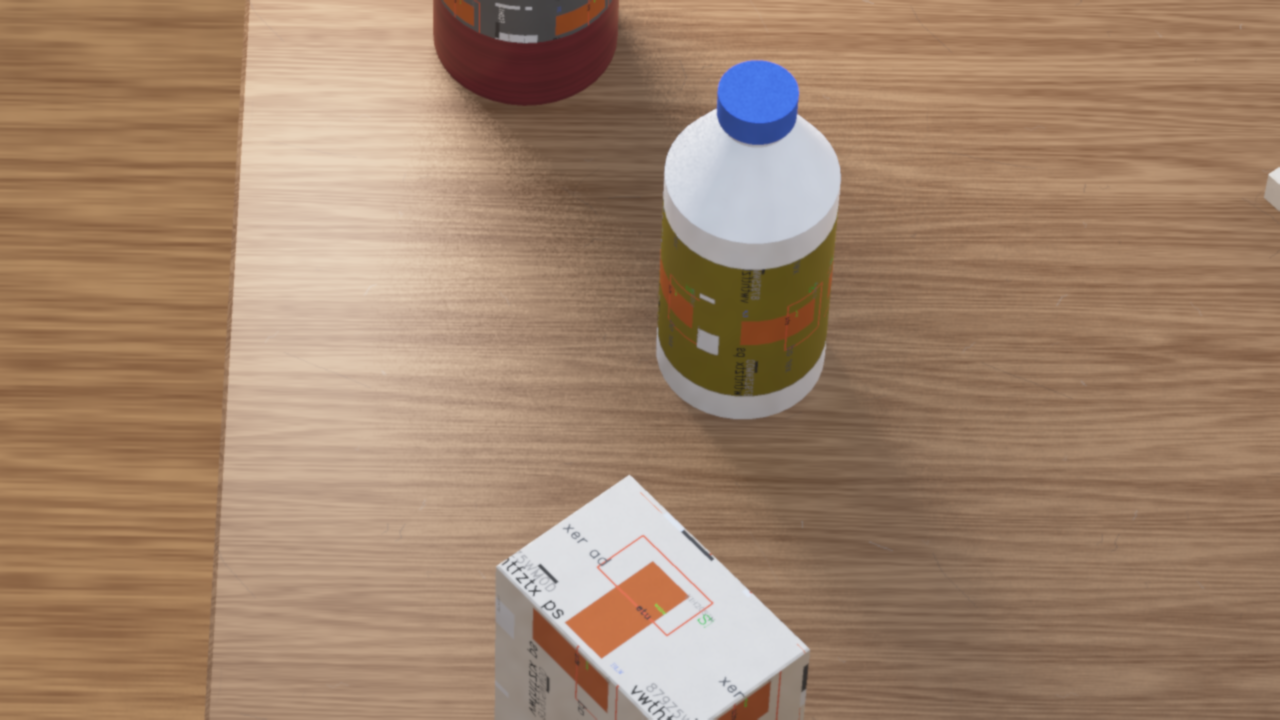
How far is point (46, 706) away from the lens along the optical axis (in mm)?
2777

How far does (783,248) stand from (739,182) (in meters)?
0.033

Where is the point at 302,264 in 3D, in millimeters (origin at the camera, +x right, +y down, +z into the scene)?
(-134, -38, 2114)

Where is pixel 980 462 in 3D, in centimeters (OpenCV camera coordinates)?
(13.2, 4.0, 206.5)

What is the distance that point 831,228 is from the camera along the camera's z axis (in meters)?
2.009

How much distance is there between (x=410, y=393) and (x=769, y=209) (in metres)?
0.182

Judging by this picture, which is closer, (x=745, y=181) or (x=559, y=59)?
(x=745, y=181)

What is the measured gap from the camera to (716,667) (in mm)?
1801

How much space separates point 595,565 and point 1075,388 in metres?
0.328

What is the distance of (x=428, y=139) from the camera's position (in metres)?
2.154

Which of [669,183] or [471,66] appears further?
[471,66]

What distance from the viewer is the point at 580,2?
212.4 cm

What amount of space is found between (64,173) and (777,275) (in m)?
1.057

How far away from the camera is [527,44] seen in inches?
84.02

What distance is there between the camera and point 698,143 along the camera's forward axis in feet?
6.522

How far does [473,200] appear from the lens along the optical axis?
2.136 metres

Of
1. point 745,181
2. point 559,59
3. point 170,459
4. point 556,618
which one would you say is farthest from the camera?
point 170,459
